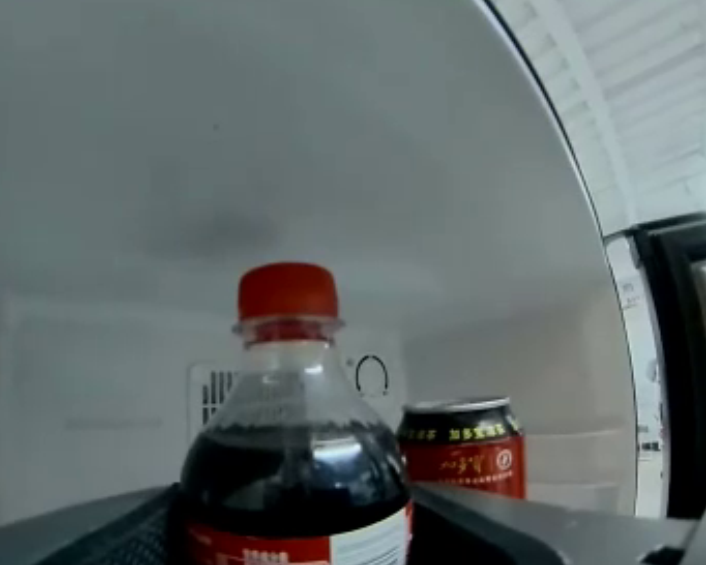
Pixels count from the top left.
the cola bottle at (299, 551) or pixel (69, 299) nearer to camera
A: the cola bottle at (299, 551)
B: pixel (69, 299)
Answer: A
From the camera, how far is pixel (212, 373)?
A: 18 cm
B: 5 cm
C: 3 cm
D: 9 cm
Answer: A
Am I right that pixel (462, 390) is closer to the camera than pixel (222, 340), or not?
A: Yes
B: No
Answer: B
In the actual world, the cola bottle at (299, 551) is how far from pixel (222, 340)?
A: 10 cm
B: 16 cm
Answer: B
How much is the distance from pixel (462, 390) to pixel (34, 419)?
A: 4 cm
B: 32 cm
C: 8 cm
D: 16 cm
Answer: B
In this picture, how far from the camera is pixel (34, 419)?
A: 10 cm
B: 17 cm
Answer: A
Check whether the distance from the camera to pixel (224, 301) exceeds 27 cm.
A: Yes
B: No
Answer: B
